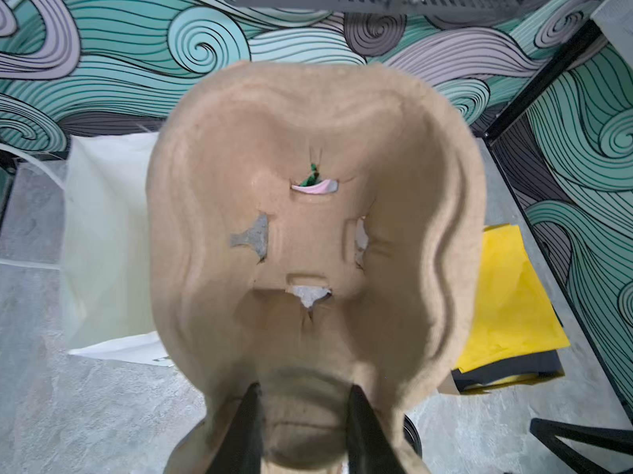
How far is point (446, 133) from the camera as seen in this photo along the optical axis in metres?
0.08

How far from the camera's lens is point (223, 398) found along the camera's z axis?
3.45 inches

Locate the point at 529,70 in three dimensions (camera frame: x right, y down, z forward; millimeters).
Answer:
(499, -367, 672)

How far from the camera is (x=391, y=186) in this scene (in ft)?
0.35

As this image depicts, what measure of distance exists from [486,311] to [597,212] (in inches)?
14.05

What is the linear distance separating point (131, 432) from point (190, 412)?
0.280ft

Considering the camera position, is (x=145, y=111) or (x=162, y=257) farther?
(x=145, y=111)

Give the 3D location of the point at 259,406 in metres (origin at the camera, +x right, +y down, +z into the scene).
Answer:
(-0.018, 0.050, 0.082)

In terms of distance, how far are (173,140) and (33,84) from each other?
0.62 meters

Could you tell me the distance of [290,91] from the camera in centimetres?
8.3

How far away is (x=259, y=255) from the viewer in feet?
0.42

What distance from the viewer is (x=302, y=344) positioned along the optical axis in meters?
0.10

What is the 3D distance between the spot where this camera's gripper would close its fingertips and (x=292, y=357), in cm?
1.4

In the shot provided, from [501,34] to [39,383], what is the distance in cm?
101.8

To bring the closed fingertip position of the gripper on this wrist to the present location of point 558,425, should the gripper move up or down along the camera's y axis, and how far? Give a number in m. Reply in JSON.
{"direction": "down", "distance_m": 0.101}

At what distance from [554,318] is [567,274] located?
0.26 meters

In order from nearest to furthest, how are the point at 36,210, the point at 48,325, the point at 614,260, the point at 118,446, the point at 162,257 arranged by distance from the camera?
1. the point at 162,257
2. the point at 118,446
3. the point at 48,325
4. the point at 36,210
5. the point at 614,260

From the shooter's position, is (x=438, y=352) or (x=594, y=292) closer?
(x=438, y=352)

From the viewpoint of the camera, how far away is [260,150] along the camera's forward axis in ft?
0.34

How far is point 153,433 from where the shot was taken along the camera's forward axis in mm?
381

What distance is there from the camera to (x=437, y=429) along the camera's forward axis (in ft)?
1.50

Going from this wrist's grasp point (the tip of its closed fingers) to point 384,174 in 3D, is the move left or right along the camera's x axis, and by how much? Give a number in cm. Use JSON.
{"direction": "right", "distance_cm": 3.3}

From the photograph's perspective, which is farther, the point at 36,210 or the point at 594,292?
the point at 594,292

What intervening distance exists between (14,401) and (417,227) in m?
0.60

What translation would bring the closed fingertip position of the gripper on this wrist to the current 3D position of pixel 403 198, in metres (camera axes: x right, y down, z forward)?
(0.039, -0.066, 0.009)

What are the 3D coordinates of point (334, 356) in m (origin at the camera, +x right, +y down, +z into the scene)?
(0.006, 0.040, 0.095)

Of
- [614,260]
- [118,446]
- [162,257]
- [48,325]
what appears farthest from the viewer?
[614,260]
